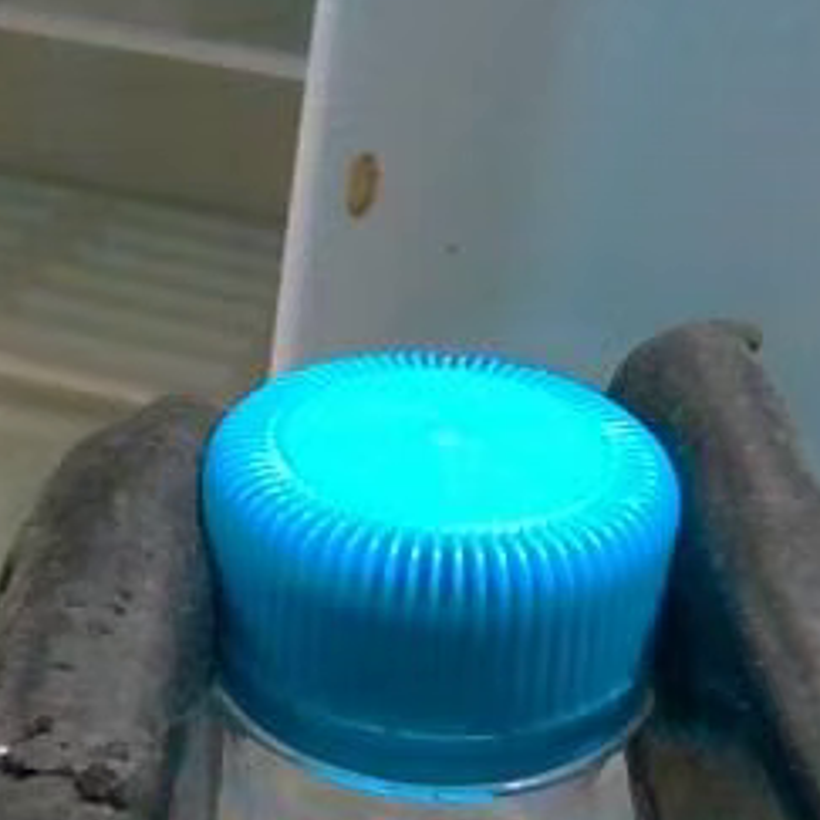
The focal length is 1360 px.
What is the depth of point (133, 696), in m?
0.065
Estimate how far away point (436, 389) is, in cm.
9.0
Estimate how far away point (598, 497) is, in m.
0.077
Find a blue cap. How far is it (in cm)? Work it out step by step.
Position in the image: (440, 528)
Edge pixels: (217, 570), (666, 570)
Span in pixels = 666 - 217 = 449 px
Real span ≈ 2.6 cm
Distance = focal length · real span / span in pixels = 1360 · 2.6 / 449 = 7.9 cm
